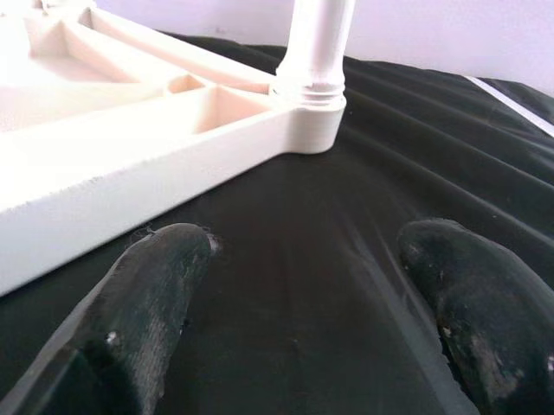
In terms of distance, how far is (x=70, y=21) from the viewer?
1.056 ft

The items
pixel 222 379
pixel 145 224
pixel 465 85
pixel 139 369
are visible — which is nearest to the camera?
pixel 139 369

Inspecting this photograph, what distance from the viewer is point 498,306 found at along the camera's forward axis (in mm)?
64

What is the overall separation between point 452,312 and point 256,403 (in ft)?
0.227

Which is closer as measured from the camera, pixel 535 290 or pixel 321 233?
pixel 535 290

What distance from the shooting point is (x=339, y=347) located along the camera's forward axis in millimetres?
129

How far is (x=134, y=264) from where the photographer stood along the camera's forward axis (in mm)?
70

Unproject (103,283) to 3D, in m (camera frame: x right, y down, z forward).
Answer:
(-0.033, 0.015, 0.067)

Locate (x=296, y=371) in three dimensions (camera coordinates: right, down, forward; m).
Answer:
(0.007, 0.058, 0.119)

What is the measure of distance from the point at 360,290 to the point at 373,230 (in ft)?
0.151

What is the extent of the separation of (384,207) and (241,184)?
0.086 metres

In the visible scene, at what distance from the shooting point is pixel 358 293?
0.494ft

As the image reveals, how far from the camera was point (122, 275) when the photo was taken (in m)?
0.067

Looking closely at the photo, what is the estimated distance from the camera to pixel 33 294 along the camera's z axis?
0.413 ft

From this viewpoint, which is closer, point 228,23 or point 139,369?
point 139,369

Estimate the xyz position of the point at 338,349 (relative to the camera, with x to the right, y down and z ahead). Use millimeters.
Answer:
(23, 54, 128)

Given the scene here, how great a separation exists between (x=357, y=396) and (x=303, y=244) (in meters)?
0.073

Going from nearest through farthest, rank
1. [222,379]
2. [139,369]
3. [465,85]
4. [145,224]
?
[139,369] < [222,379] < [145,224] < [465,85]

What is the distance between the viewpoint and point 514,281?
0.212 feet

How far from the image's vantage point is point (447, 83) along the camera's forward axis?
0.459 m

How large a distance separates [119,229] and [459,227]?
0.428 feet

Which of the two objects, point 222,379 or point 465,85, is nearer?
point 222,379

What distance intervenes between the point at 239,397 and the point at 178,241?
0.058 meters
